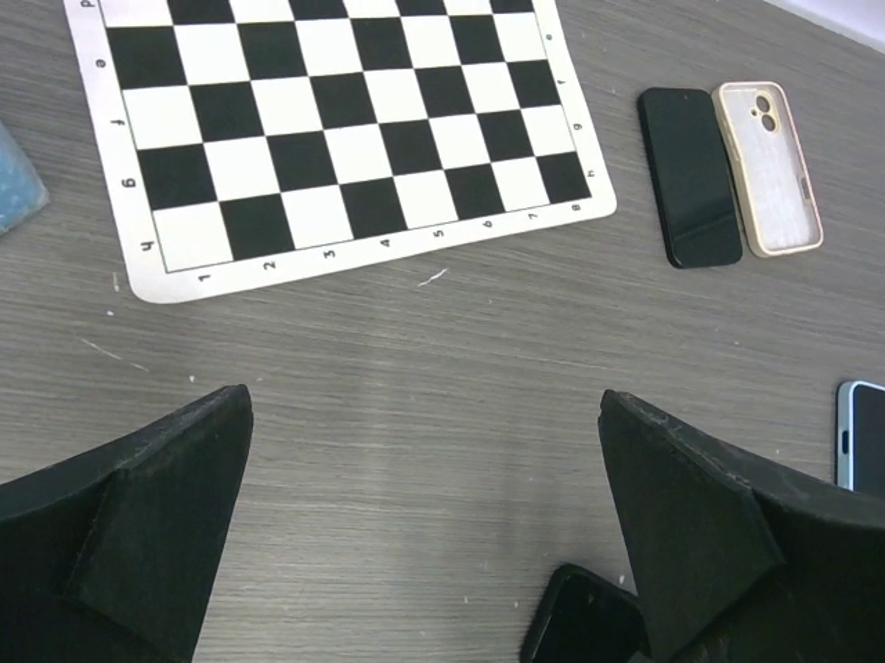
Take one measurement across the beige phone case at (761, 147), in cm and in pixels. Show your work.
True size ≈ 15.4 cm
Endpoints: (745, 82), (789, 254)
Size in pixels = √((789 − 745)² + (254 − 82)²) = 178 px
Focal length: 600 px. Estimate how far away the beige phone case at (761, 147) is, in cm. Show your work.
Depth = focal length × true size / size in pixels = 600 × 15.4 / 178 = 51.9 cm
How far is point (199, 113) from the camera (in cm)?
35.6
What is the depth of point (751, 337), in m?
0.477
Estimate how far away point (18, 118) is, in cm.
32.4
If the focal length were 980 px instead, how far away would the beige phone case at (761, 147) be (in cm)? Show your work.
Depth = focal length × true size / size in pixels = 980 × 15.4 / 178 = 84.8 cm
